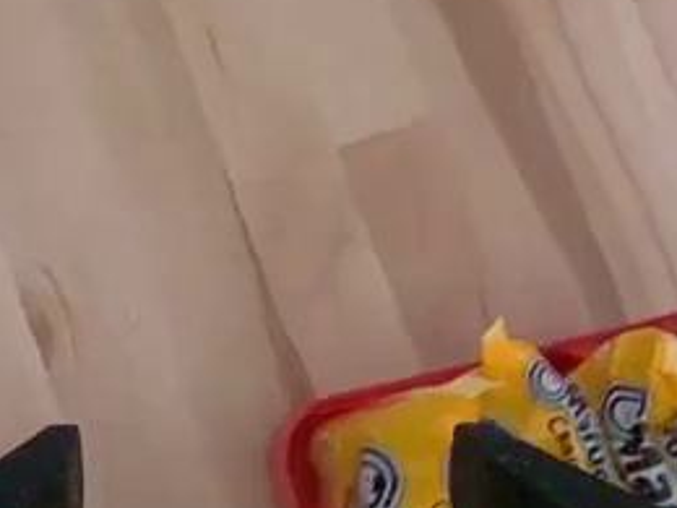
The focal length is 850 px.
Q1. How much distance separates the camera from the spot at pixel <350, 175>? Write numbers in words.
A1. thirty-five centimetres

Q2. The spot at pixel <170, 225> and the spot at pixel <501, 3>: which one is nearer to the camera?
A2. the spot at pixel <170, 225>

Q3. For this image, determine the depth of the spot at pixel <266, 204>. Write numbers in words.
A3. thirty-four centimetres

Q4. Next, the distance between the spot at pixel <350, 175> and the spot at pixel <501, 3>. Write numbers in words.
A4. ten centimetres

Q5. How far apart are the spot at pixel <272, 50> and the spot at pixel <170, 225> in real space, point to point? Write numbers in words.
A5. nine centimetres

